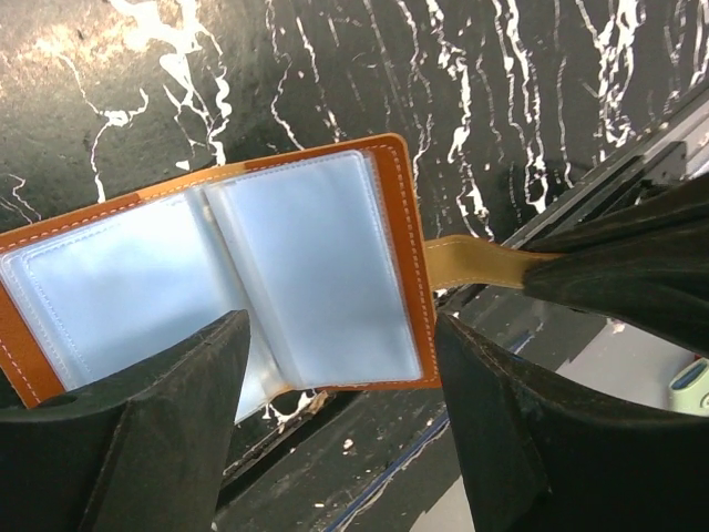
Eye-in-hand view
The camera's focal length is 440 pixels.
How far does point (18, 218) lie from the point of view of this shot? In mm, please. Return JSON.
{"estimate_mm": 134}

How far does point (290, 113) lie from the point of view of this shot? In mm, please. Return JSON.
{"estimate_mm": 179}

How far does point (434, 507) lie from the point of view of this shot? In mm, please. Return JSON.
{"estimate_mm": 296}

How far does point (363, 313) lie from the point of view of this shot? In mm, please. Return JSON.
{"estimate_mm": 163}

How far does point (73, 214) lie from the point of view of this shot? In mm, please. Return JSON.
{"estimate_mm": 134}

